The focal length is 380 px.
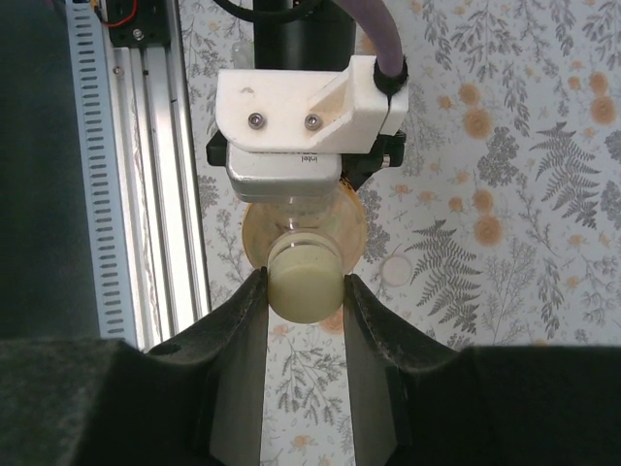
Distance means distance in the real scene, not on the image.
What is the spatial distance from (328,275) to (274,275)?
2.0 centimetres

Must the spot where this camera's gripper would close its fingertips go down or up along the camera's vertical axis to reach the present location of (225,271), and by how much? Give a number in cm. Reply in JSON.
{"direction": "down", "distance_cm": 3.0}

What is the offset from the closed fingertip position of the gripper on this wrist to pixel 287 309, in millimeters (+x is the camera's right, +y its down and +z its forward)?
(-5, 2, -46)

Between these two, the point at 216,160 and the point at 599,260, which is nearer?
the point at 216,160

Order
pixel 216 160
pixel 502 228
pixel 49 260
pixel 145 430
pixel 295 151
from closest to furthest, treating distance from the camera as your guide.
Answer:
1. pixel 145 430
2. pixel 295 151
3. pixel 216 160
4. pixel 49 260
5. pixel 502 228

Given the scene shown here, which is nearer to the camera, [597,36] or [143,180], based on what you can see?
[143,180]

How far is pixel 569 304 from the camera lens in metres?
0.521

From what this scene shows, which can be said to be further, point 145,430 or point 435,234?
point 435,234

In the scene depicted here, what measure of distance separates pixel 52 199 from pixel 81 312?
13.9 centimetres

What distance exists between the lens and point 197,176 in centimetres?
47.5

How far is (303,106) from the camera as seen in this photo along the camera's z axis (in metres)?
0.137

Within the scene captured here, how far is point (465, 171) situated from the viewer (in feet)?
1.690

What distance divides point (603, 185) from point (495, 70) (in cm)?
22.5

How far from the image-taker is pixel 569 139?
53.6 cm

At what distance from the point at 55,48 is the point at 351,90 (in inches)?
20.12

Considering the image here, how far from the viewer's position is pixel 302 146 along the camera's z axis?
135 millimetres

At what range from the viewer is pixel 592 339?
52.2 centimetres

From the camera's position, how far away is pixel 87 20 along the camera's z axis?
470mm

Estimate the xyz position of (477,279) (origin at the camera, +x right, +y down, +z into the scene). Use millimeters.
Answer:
(221, 64, 508)

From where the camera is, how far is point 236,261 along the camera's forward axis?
1.554ft

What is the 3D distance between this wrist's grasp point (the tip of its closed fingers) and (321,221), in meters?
0.030

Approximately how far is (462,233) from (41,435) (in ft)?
1.734

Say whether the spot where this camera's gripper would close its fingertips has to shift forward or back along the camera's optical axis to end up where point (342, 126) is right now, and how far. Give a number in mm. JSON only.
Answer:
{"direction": "back", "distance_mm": 28}

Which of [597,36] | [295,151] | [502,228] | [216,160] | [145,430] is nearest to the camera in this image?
[145,430]

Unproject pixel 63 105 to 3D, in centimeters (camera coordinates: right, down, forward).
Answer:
(-30.4, -15.4, 46.1)

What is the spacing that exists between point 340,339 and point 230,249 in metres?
0.405

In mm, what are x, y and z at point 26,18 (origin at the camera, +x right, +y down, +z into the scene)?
(-349, -260, 463)
